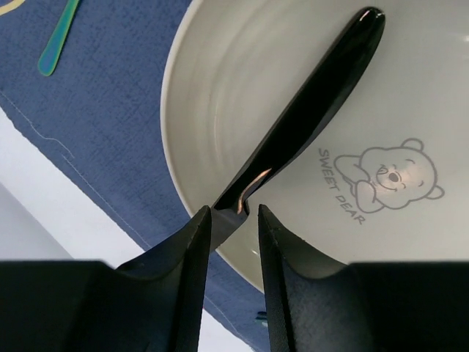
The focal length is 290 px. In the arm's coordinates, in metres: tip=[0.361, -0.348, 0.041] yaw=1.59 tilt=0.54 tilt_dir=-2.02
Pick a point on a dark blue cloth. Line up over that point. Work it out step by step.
Dark blue cloth: pixel (90, 115)
Going straight down, the gripper lands at: (233, 212)
Error right in the image ~ -0.122 m
Error up in the image ~ 0.022 m
Image right, in the arm's axes = (cos(yaw), sin(yaw)) = (cos(1.59), sin(1.59)) = (-0.019, 1.000)
Image up, in the arm's axes = (-sin(yaw), cos(yaw)) = (-1.000, -0.019)
Move = error right * image right + error up * image up = -0.122 * (-0.019, 1.000) + 0.022 * (-1.000, -0.019) = (-0.020, -0.122) m
Target = tip + move = (0.361, -0.348) + (-0.020, -0.122) = (0.341, -0.470) m
Length of the move = sqrt((-0.020)**2 + (-0.122)**2) = 0.124 m
Lined up before moving (within 0.02 m)? 0.124 >= 0.02, so no
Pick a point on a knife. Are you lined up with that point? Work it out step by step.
Knife: pixel (321, 95)
Going straight down, the gripper lands at: (233, 212)
Error right in the image ~ 0.032 m
Error up in the image ~ 0.064 m
Image right, in the arm's axes = (cos(yaw), sin(yaw)) = (cos(1.59), sin(1.59)) = (-0.019, 1.000)
Image up, in the arm's axes = (-sin(yaw), cos(yaw)) = (-1.000, -0.019)
Move = error right * image right + error up * image up = 0.032 * (-0.019, 1.000) + 0.064 * (-1.000, -0.019) = (-0.065, 0.031) m
Target = tip + move = (0.361, -0.348) + (-0.065, 0.031) = (0.296, -0.317) m
Length of the move = sqrt((-0.065)**2 + 0.031**2) = 0.072 m
Lined up (within 0.02 m)? 0.072 >= 0.02, so no
